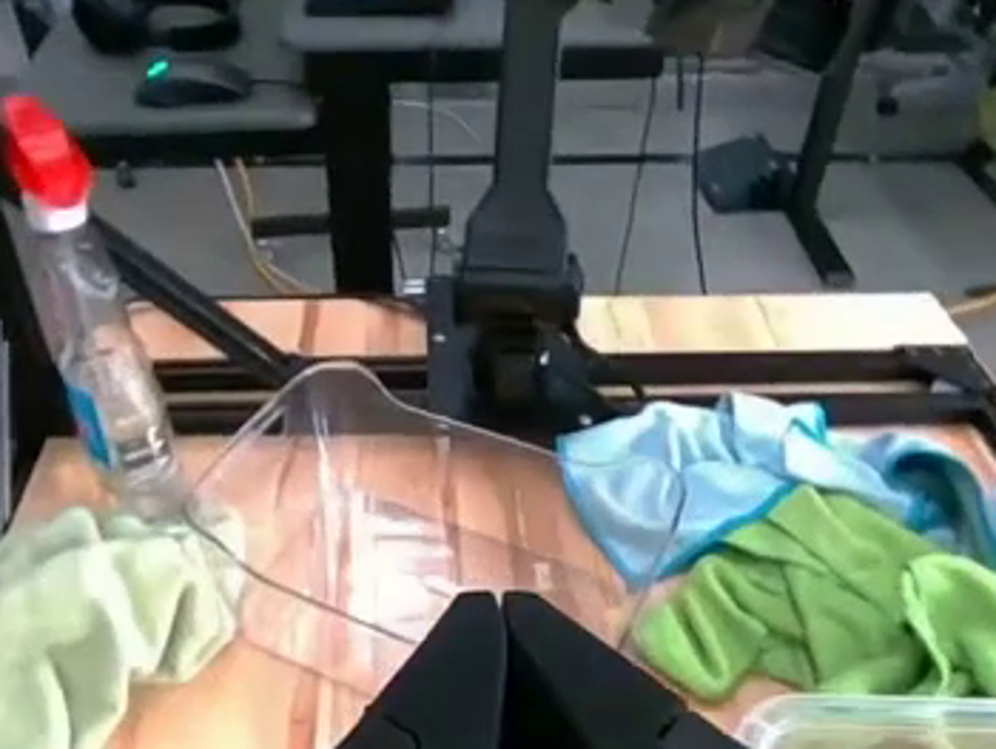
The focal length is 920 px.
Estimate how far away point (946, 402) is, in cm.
70.9
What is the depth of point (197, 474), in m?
0.68
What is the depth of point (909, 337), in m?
0.79
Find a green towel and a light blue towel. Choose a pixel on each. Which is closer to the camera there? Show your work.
Green towel: pixel (823, 602), depth ≈ 55.5 cm
Light blue towel: pixel (755, 445), depth ≈ 64.7 cm
Compare the depths: 55.5 < 64.7
Answer: green towel
